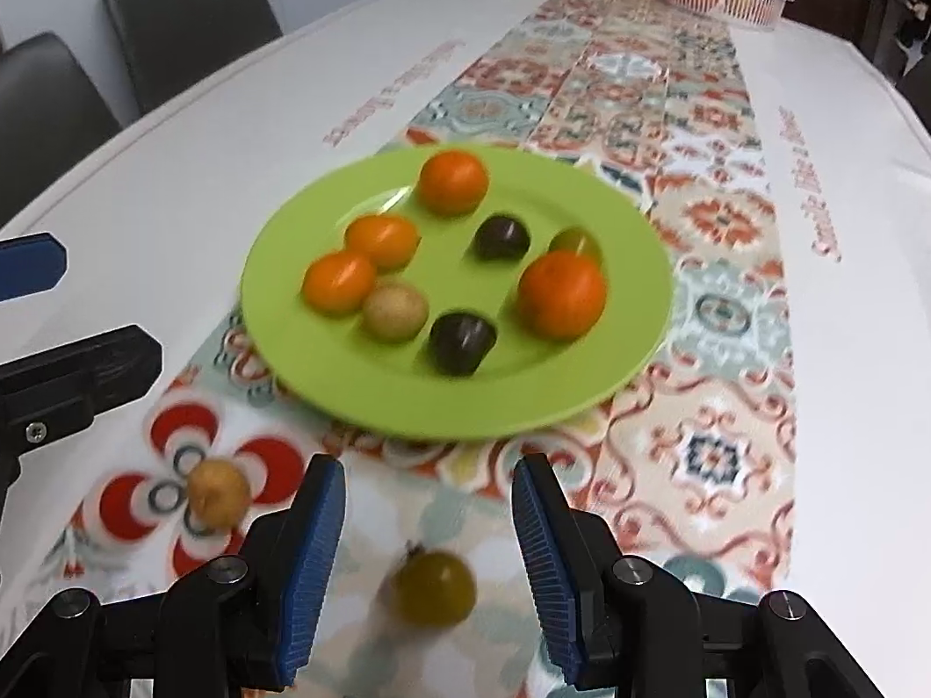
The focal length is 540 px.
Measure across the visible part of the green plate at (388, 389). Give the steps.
Actual size ≈ 21.0 cm
Edges: (241, 298), (672, 288)
Apparent size = √((672 − 241)² + (298 − 288)²) = 431 px
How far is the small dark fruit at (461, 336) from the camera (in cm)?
22.9
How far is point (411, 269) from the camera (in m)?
0.29
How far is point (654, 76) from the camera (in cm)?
49.2
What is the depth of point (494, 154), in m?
0.34
